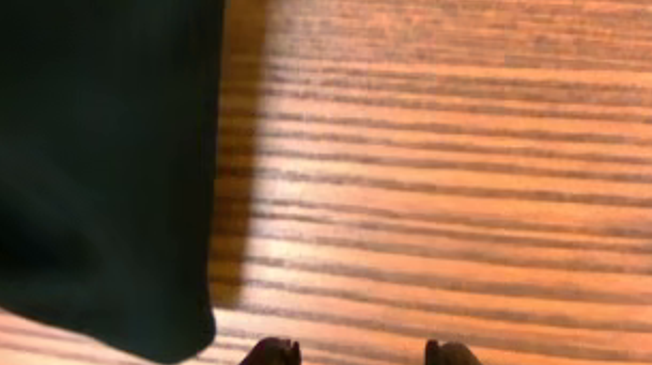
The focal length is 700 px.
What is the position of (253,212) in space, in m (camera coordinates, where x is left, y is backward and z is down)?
(0.018, -0.178, 0.007)

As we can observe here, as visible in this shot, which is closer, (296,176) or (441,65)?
(441,65)

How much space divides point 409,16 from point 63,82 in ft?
0.276

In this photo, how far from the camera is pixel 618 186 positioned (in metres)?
0.147

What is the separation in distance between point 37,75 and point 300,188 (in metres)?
0.069

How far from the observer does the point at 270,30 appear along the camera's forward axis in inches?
6.02

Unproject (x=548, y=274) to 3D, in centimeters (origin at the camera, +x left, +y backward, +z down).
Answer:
(-5.2, -16.3, 2.1)

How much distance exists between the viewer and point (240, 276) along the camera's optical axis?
0.190m

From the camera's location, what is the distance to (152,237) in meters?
0.176

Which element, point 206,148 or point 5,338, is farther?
point 5,338

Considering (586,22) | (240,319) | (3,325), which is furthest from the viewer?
(3,325)

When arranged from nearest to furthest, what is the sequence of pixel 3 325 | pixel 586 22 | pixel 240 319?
pixel 586 22, pixel 240 319, pixel 3 325

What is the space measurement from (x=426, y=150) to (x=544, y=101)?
28 mm

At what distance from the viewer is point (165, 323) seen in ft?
0.611

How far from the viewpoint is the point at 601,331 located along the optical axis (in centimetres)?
16.6

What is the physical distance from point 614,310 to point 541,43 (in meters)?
0.068

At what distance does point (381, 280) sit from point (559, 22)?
7.8cm

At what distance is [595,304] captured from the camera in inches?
6.43

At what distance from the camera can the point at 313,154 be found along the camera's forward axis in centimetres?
16.5

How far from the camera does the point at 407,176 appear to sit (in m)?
0.161

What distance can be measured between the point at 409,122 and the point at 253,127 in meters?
0.038

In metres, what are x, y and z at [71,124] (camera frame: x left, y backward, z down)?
(0.061, -0.169, -0.014)
